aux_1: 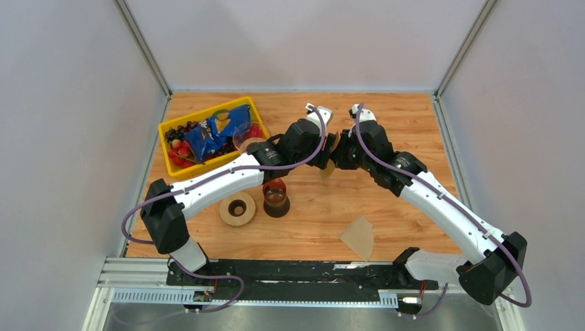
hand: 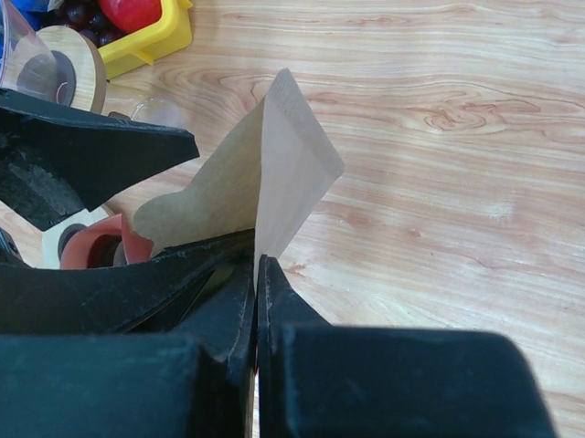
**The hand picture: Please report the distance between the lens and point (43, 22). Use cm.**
38.1

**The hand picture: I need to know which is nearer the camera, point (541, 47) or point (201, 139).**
point (541, 47)

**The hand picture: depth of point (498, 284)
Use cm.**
32.7

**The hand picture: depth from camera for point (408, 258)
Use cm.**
34.7

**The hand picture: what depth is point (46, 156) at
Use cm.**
12.8

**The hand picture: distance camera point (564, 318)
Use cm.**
31.3

